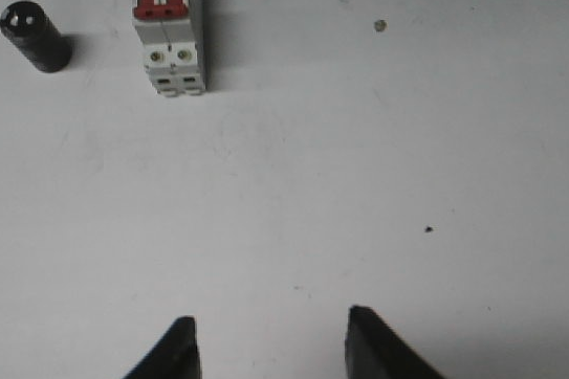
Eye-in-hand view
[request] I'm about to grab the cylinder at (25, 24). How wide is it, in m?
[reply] 0.028 meters.
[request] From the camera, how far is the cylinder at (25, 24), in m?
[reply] 0.337 meters.
